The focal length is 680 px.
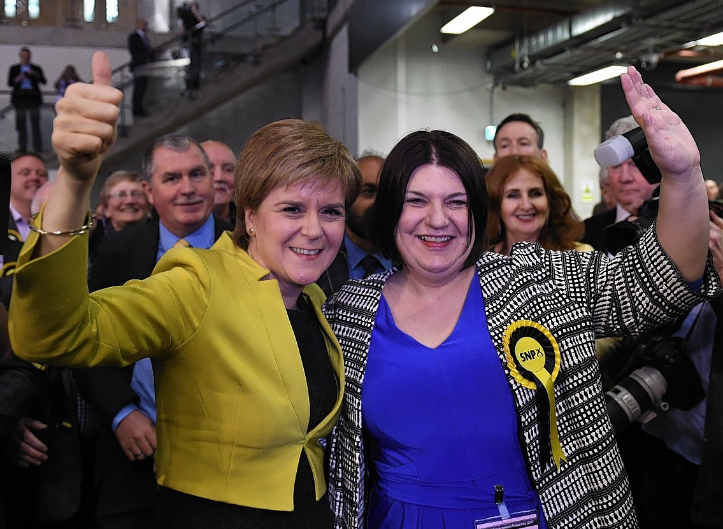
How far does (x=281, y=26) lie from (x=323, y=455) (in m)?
11.8

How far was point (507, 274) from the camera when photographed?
5.80ft

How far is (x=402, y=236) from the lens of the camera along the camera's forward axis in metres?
1.82

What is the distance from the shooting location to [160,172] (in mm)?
2821

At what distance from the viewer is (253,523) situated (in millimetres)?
1422

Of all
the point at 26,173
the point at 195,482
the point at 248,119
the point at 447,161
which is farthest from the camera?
the point at 248,119

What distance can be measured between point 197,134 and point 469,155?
11.8 metres

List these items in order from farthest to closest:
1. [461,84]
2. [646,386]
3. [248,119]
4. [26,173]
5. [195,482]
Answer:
[248,119], [461,84], [26,173], [646,386], [195,482]

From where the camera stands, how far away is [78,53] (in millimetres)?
12866

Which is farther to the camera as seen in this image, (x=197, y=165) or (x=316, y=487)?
(x=197, y=165)

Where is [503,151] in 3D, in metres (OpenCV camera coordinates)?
(0.79, -0.62, 3.78)

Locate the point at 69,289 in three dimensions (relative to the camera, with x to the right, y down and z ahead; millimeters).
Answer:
(-449, 39, 1053)

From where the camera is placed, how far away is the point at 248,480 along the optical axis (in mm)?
1406

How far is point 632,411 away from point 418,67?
28.1ft

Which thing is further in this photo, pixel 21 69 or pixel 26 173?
pixel 21 69

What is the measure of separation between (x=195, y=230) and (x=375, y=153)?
1.42m

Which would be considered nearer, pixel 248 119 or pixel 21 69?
pixel 21 69

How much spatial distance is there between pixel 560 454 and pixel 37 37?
13.6 meters

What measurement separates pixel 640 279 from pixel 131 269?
1822mm

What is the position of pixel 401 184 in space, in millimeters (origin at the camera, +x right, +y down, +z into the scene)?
(106, -211, 1798)

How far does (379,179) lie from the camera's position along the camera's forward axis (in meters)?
1.91

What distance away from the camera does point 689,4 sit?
6500mm

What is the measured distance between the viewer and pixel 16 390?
2.11 m
